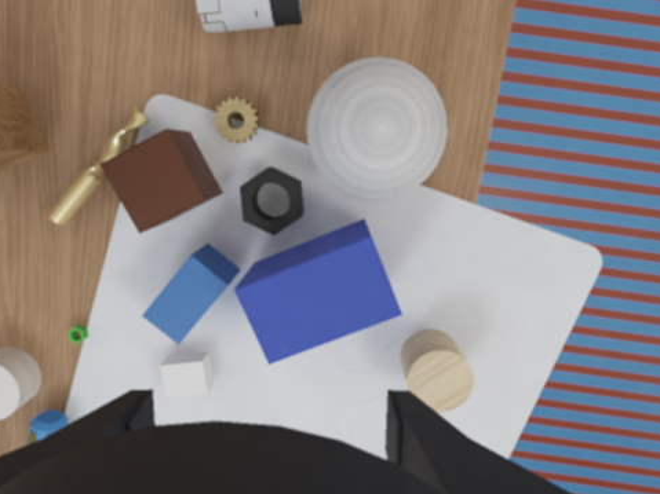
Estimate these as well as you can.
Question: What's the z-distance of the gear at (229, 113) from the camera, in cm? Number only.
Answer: 24.7

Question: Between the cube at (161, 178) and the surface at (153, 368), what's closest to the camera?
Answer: cube at (161, 178)

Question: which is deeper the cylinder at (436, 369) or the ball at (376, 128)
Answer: cylinder

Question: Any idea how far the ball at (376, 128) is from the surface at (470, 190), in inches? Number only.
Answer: 3.8

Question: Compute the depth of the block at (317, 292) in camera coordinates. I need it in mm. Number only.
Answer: 218

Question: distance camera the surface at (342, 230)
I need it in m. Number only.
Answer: 0.256

